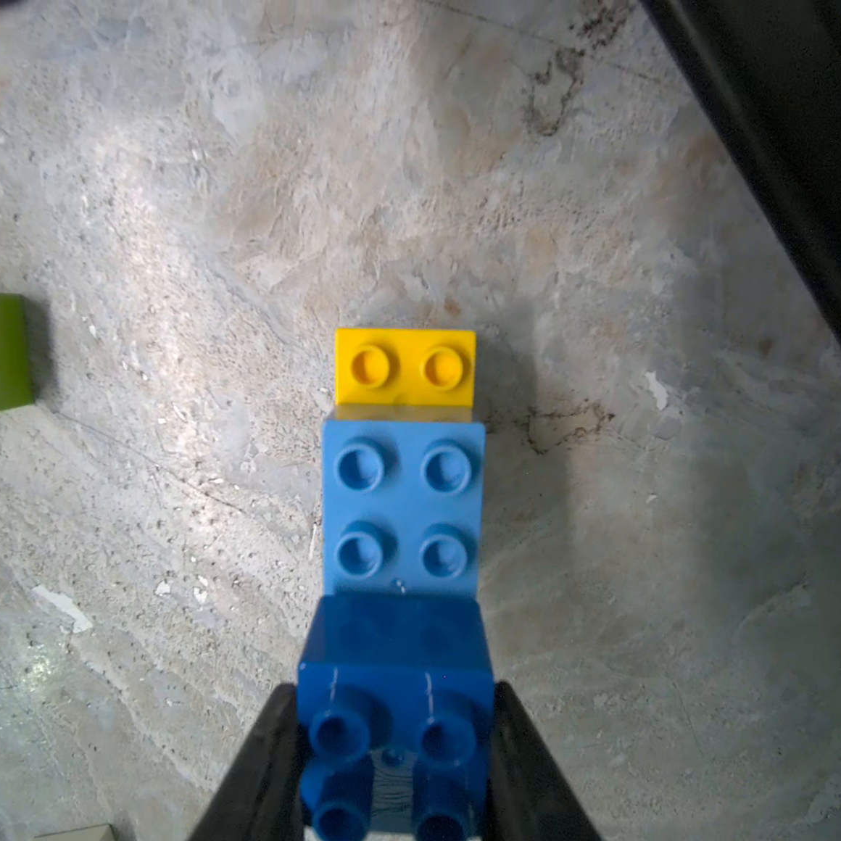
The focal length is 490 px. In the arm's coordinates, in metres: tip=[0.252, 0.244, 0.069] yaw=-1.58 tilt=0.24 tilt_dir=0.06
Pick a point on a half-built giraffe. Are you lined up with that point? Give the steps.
Half-built giraffe: at (402, 506)
Going straight down, the gripper lands at: (388, 708)
Offset right in the image ≈ 0.003 m
Offset up in the image ≈ 0.037 m
Image right, in the arm's axes = (cos(yaw), sin(yaw)) = (cos(-1.58), sin(-1.58)) = (-0.009, -1.000)
Image up, in the arm's axes = (-sin(yaw), cos(yaw)) = (1.000, -0.009)
Move = offset right × image right + offset up × image up = 0.003 × (-0.009, -1.000) + 0.037 × (1.000, -0.009) = (0.037, -0.003) m
Goal = tip + move = (0.252, 0.244) + (0.037, -0.003) = (0.289, 0.241) m
Length of the move = √(0.037² + (-0.003)²) = 0.037 m
Lined up (within 0.02 m)? 0.037 ≥ 0.02, so no
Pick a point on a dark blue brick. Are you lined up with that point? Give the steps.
Dark blue brick: at (395, 648)
Going straight down, the gripper lands at: (388, 708)
Offset right in the image ≈ 0.001 m
Offset up in the image ≈ 0.021 m
Image right, in the arm's axes = (cos(yaw), sin(yaw)) = (cos(-1.58), sin(-1.58)) = (-0.009, -1.000)
Image up, in the arm's axes = (-sin(yaw), cos(yaw)) = (1.000, -0.009)
Move = offset right × image right + offset up × image up = 0.001 × (-0.009, -1.000) + 0.021 × (1.000, -0.009) = (0.021, -0.001) m
Goal = tip + move = (0.252, 0.244) + (0.021, -0.001) = (0.273, 0.243) m
Length of the move = √(0.021² + (-0.001)²) = 0.021 m
Lined up (within 0.02 m)? 0.021 ≥ 0.02, so no
